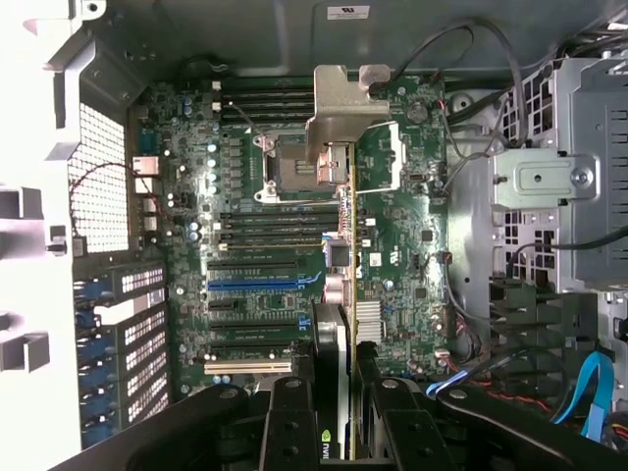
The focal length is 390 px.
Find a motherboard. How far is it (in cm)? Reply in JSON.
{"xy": [260, 240], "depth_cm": 38.7}
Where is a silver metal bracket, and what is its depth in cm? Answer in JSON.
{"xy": [533, 179], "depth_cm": 31.2}
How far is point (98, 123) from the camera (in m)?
0.304
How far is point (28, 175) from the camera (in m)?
0.403
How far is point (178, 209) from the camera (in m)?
0.385
